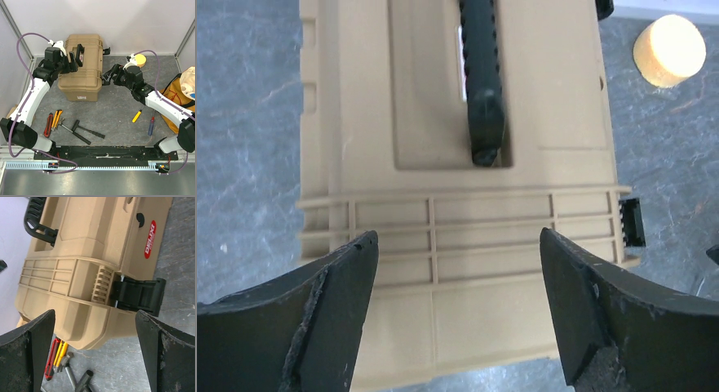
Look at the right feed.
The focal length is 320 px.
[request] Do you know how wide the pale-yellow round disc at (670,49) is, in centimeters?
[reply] 11.4 cm.
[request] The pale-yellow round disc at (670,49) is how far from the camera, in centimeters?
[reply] 50.2 cm.
